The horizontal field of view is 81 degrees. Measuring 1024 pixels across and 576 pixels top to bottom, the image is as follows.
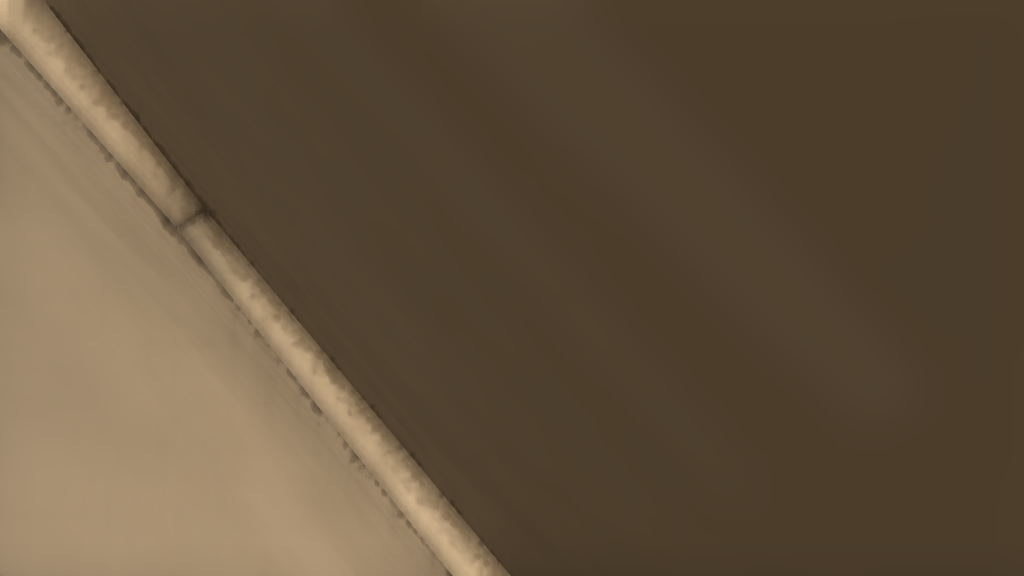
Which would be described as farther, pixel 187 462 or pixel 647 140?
pixel 187 462

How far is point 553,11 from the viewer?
0.07 meters

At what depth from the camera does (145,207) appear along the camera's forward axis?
144.0 centimetres

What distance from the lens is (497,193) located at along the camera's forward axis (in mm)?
123

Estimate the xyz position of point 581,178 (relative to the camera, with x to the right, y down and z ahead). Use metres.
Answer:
(0.011, -0.017, 0.094)

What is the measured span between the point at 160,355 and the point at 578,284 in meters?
0.38

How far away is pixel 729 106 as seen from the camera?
0.207ft

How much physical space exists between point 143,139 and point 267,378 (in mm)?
1341

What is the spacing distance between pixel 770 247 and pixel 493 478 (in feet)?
1.38

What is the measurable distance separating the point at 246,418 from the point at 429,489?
4.507 ft

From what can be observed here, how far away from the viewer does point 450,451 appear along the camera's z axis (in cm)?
61.0

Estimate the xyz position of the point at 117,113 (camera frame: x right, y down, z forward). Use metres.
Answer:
(-1.181, -0.522, 1.800)

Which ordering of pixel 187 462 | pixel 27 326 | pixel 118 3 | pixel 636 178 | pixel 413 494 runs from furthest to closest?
pixel 413 494 > pixel 118 3 > pixel 187 462 > pixel 27 326 > pixel 636 178

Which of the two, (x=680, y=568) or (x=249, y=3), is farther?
(x=680, y=568)

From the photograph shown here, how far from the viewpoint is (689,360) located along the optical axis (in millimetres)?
105

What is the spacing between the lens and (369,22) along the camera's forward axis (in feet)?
0.39

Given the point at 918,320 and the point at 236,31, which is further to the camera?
the point at 236,31

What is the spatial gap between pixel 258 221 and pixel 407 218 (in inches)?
20.70

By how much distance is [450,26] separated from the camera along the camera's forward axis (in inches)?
3.78

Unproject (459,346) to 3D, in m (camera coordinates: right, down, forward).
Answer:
(-0.022, 0.024, 0.248)

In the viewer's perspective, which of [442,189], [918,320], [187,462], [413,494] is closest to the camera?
[918,320]

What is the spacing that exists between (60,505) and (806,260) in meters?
0.19

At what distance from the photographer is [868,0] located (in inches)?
1.83
